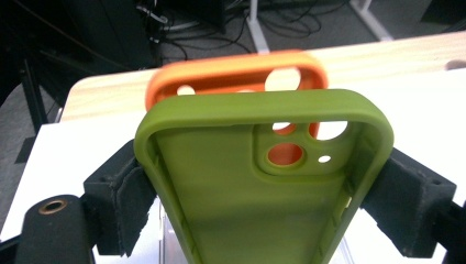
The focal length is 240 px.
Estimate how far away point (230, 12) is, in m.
1.610
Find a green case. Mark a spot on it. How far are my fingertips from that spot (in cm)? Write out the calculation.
Where the fingertips would meet: at (253, 147), depth: about 11.4 cm
Green case: at (259, 211), depth: about 9.9 cm
Ahead = object depth - fingertip depth = 9.9 - 11.4 = -1.5 cm
Right of the fingertips: about 0.2 cm
Down from the fingertips: about 2.6 cm
Total distance = sqrt(ahead^2 + right^2 + down^2) = sqrt((-1.5)^2 + 0.2^2 + 2.6^2) = 3.0 cm
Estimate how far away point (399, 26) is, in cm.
149.6
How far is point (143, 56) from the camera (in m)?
1.192
